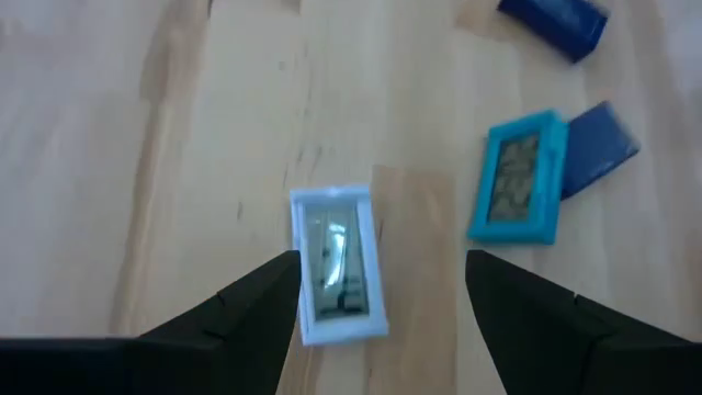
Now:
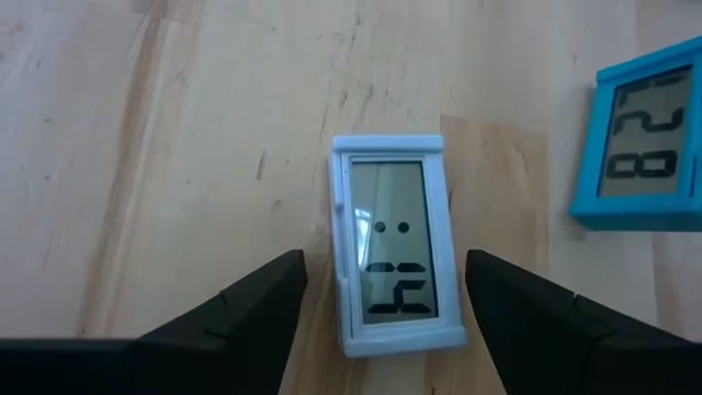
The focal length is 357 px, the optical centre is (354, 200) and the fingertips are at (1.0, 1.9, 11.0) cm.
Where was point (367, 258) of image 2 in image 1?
[319, 274]
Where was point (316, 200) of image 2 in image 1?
[281, 233]
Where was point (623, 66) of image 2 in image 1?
[504, 126]
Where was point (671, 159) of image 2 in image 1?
[528, 196]
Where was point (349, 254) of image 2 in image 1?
[305, 272]
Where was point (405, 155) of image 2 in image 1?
[343, 201]
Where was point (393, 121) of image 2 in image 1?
[337, 171]
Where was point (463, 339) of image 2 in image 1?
[387, 332]
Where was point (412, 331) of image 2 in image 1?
[351, 326]
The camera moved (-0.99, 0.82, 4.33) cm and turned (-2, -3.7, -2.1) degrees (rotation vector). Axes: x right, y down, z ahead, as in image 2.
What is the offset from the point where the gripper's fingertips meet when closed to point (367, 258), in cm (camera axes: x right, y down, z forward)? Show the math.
Same point in image 1: (319, 274)
Lens distortion: small
Without the rotation = (319, 274) rotated by (2, 3.7, 2.1) degrees = (340, 260)
Shift in x = 340 - 367 = -27 px
Pixels from centre = 340 - 354 = -14 px
Depth = (focal length · move right - pixels from centre · move ahead) / shift = (357 · (-0.99) - (-14) · 4.33) / (-27) = (-353.43 - (-60.62)) / (-27) = -292.81 / (-27) = 10.8 cm
Right of the camera = (x - centre x) · depth / focal length = (367 - 354) · 10.8 / 357 = 0.4 cm
Down from the camera = (y - centre y) · depth / focal length = (258 - 200) · 10.8 / 357 = 1.8 cm
From the fingertips = (right, down, depth) - fingertips = (0.4, 1.8, 10.8) - (1.0, 1.9, 11.0) = (-0.6, -0.1, -0.2) cm
Between the fingers? yes
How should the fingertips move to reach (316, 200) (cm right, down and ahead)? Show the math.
Same point in image 1: (281, 233)
Lens distortion: small
Without the rotation = (281, 233) rotated by (2, 3.7, 2.1) degrees = (304, 218)
Shift in y = 218 - 200 = 18 px
Pixels from centre = 218 - 200 = 18 px
Depth = (focal length · move down - pixels from centre · move ahead) / shift = (357 · 0.82 - 18 · 4.33) / 18 = (292.74 - 77.94) / 18 = 214.8 / 18 = 11.9 cm
Right of the camera = (x - centre x) · depth / focal length = (316 - 354) · 11.9 / 357 = -1.3 cm
Down from the camera = (y - centre y) · depth / focal length = (200 - 200) · 11.9 / 357 = 0.0 cm
From the fingertips = (right, down, depth) - fingertips = (-1.3, 0.0, 11.9) - (1.0, 1.9, 11.0) = (-2.3, -1.9, 0.9) cm
Between the fingers? no
